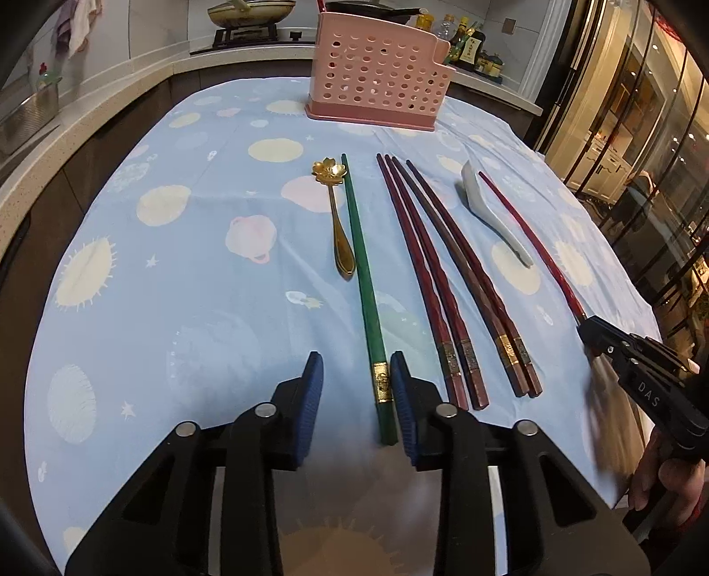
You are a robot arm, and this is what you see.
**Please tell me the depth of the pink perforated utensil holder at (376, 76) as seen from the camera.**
257 mm

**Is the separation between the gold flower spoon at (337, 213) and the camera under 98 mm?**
no

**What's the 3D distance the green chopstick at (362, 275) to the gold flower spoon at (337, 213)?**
57 mm

